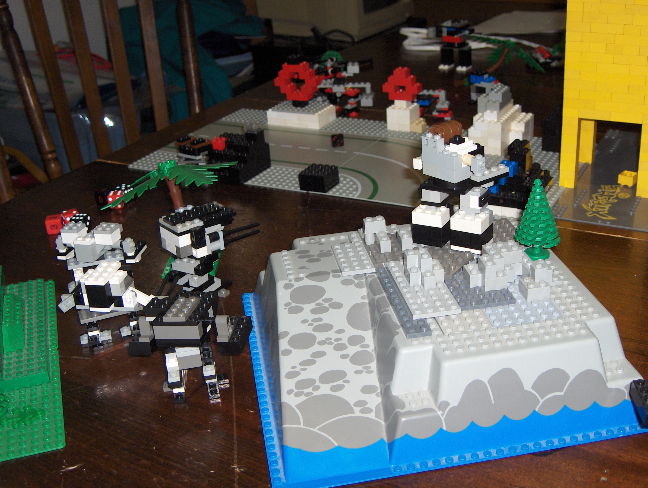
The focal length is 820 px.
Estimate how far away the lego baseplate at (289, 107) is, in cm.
114.6
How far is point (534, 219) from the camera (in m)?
0.58
